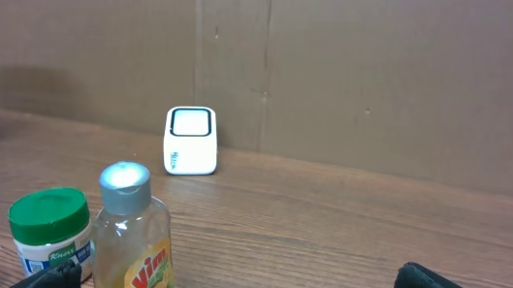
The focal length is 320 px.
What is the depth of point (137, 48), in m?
0.658
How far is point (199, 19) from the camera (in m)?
0.594
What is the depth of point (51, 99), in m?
0.786
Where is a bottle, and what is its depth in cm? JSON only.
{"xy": [134, 272], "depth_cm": 21.7}
